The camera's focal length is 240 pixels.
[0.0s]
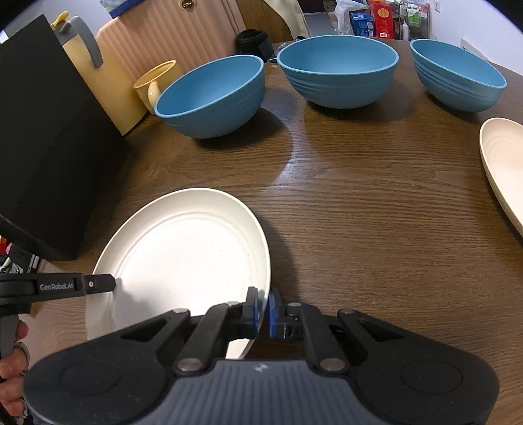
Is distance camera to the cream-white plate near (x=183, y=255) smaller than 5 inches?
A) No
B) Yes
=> A
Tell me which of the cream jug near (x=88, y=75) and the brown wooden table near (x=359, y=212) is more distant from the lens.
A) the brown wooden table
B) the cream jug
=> B
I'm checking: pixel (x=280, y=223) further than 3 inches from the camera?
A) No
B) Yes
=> B
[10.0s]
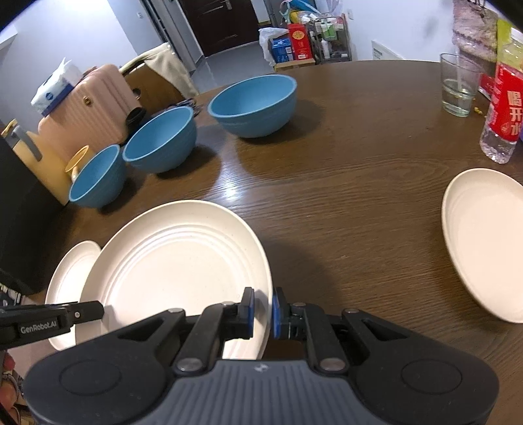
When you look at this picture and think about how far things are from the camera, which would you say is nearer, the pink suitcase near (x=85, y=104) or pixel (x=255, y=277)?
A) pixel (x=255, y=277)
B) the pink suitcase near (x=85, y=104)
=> A
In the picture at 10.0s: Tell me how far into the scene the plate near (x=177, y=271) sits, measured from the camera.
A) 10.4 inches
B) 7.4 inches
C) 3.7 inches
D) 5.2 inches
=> B
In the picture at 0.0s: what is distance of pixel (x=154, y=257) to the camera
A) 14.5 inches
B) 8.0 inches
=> B
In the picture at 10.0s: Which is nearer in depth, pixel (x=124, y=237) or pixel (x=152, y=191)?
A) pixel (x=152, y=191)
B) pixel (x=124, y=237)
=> B
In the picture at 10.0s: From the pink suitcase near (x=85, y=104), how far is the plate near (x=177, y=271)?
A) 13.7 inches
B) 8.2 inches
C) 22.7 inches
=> C
